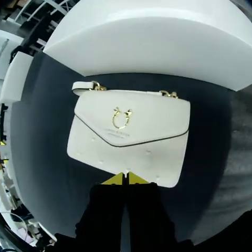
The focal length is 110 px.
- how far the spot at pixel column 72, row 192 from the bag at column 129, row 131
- 27.6 centimetres
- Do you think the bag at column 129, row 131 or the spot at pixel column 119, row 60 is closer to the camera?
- the bag at column 129, row 131
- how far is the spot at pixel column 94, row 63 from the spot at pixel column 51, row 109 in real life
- 22.2 centimetres
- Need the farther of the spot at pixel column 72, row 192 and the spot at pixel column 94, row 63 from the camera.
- the spot at pixel column 72, row 192
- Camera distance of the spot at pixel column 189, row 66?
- 15.4 centimetres
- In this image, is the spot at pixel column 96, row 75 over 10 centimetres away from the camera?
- yes
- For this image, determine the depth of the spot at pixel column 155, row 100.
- 15.3 centimetres
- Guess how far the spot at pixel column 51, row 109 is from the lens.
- 30.2 centimetres
